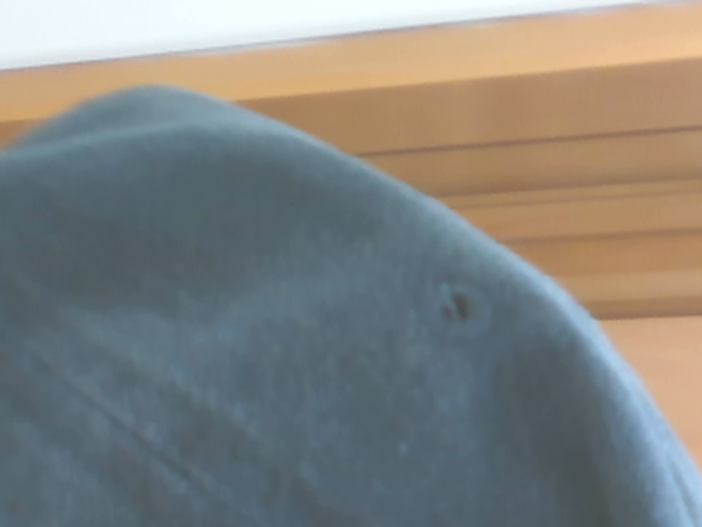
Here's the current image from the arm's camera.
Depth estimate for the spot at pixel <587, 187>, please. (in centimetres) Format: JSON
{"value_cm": 180.5}
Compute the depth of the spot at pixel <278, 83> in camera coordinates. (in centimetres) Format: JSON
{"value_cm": 72.3}
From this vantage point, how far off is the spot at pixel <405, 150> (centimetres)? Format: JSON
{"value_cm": 192.1}
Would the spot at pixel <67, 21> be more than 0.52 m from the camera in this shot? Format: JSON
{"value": true}
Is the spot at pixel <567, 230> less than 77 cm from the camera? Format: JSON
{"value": false}
